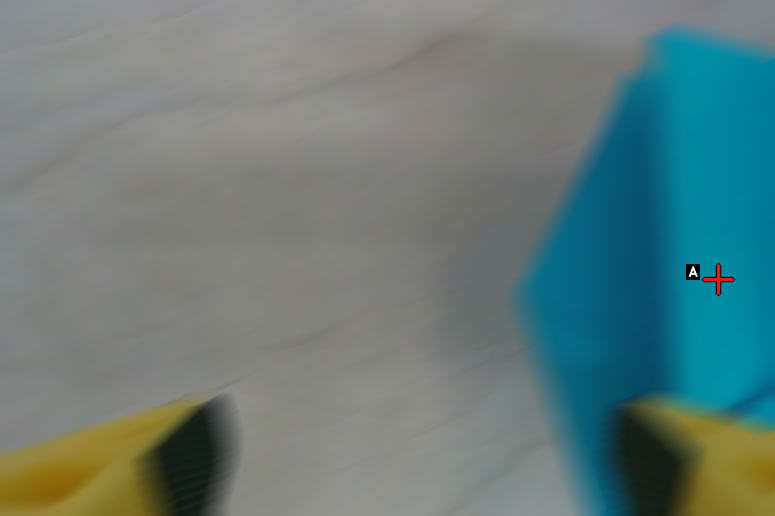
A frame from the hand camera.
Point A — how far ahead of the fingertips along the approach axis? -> 1.8 in.
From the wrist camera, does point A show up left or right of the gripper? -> Right.
